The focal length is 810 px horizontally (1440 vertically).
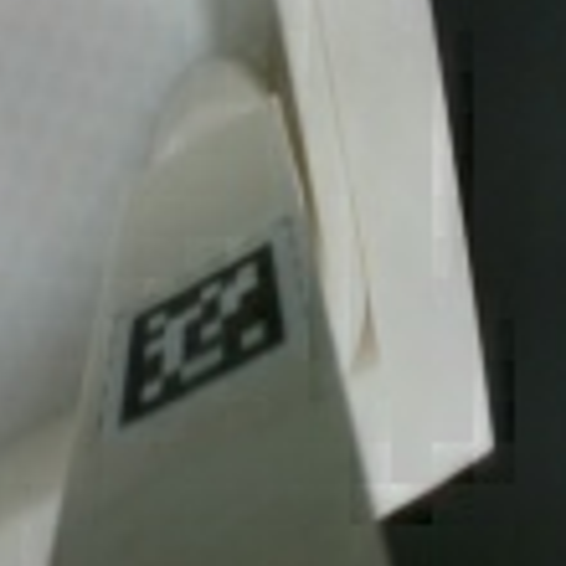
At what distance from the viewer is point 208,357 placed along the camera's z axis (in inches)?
3.94

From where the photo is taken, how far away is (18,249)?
0.612ft

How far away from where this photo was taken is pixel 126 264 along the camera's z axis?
0.427 ft

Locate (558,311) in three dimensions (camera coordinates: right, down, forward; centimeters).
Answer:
(6.8, 0.4, 20.6)

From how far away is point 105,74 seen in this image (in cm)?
18.1

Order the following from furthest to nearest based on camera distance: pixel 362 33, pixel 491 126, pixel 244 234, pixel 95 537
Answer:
pixel 491 126 → pixel 362 33 → pixel 244 234 → pixel 95 537

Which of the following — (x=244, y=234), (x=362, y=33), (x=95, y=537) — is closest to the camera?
(x=95, y=537)

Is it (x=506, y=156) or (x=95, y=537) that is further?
(x=506, y=156)

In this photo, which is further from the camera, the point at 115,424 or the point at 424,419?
the point at 424,419

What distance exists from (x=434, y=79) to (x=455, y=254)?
22 mm

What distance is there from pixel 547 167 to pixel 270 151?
90 millimetres

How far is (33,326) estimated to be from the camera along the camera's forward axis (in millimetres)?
190

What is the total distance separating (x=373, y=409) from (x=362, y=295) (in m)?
0.01

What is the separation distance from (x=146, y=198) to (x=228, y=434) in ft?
0.21

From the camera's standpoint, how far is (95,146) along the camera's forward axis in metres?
0.18

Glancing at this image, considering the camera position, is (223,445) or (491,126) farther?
(491,126)

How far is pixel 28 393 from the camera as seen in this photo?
7.61 inches

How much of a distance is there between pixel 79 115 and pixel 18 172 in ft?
0.05

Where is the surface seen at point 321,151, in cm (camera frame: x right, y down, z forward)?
(0.8, -1.5, 16.4)

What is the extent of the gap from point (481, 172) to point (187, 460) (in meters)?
0.12

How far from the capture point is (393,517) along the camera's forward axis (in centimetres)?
21.2

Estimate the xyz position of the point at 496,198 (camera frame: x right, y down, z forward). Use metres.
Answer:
(0.051, -0.011, 0.198)

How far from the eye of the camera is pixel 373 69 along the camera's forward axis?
0.16m
